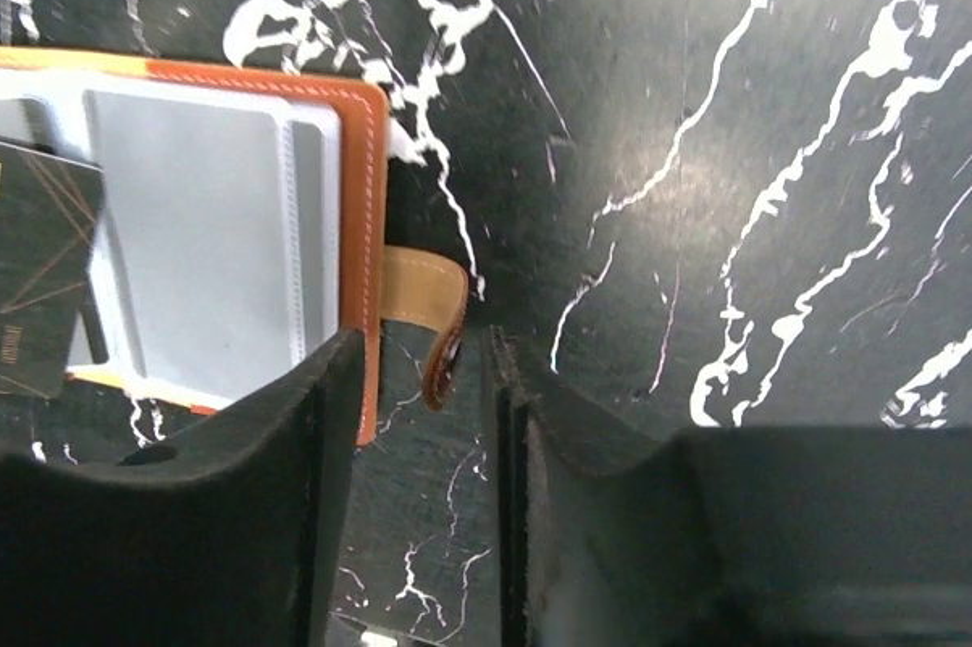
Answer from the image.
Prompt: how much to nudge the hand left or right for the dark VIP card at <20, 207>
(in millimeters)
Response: left 101 millimeters

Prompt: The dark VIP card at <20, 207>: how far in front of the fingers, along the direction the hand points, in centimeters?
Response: 3.1 centimeters

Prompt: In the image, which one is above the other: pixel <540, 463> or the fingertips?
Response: the fingertips

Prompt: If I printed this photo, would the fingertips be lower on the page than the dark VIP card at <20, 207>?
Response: yes

